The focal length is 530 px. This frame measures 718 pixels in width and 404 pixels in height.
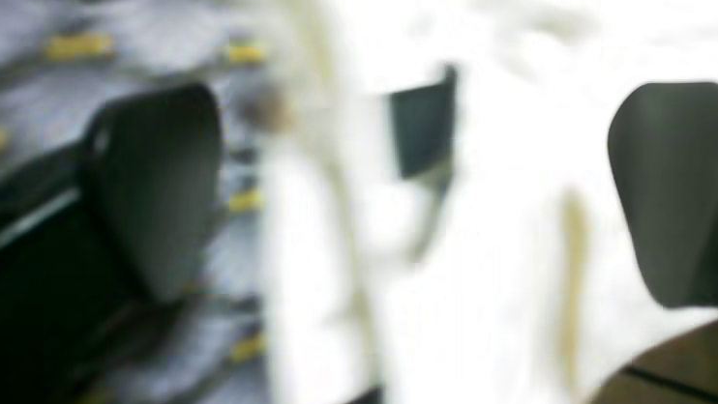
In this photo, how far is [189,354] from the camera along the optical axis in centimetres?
14.3

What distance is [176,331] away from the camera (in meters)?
0.141

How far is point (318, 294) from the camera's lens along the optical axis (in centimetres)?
15.1

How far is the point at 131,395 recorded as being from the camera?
0.137 meters

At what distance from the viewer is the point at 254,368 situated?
15.3 cm

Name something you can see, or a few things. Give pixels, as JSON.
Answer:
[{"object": "T-shirt", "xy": [511, 40]}, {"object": "small dark tag", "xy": [422, 122]}]

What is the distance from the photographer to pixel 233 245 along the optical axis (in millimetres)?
146

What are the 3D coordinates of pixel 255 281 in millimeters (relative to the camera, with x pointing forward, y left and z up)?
(150, 27, -21)

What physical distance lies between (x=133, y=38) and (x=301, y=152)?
0.049m

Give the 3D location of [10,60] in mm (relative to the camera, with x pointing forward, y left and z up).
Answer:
(118, 73, 30)

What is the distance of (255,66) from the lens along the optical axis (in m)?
0.145

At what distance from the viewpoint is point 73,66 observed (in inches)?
4.87
